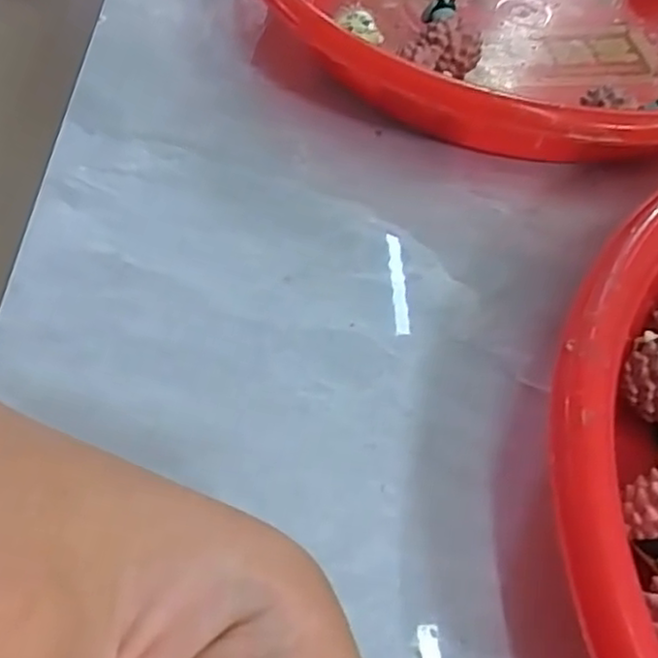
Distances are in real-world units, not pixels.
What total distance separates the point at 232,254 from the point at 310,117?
0.062 meters

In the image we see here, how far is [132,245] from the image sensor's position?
18.5 centimetres

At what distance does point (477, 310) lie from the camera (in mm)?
176

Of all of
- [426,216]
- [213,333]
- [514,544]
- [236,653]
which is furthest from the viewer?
[426,216]

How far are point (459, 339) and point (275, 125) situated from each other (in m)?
0.096

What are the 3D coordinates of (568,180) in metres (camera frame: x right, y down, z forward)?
(0.073, -0.045, 0.209)

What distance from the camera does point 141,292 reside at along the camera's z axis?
176 mm

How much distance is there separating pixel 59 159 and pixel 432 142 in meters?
0.112

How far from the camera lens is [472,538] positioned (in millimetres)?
141

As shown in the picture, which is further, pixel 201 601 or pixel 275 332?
pixel 275 332

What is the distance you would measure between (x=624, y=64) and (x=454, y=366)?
14.8cm

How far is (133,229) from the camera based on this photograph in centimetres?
18.9

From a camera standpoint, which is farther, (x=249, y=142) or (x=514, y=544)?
(x=249, y=142)

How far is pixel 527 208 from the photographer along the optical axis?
0.199 metres

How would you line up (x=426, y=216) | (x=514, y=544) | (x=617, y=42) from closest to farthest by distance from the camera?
(x=514, y=544), (x=426, y=216), (x=617, y=42)

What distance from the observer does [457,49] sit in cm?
21.7

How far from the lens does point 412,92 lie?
0.196 m

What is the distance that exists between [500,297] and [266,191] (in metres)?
0.073

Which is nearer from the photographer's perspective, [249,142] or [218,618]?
[218,618]

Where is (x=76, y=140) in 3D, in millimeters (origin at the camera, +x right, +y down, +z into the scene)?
(-76, -57, 207)

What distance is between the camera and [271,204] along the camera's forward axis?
0.642ft

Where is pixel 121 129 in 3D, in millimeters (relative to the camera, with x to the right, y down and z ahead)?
(-65, -62, 214)
